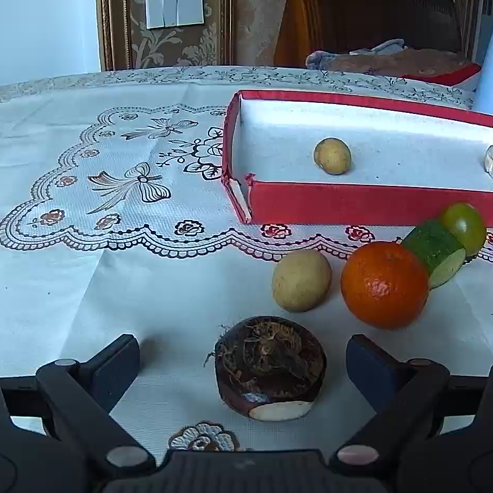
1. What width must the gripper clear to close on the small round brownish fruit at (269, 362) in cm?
4.1
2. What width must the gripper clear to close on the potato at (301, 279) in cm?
2.8
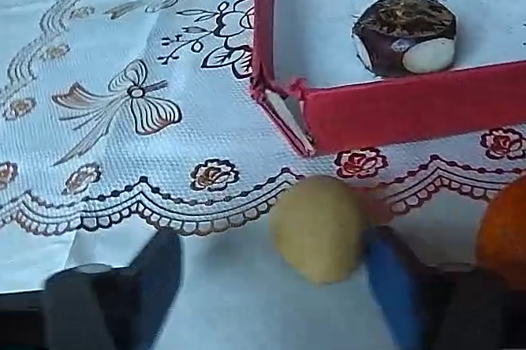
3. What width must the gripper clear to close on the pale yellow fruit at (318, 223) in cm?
2.8
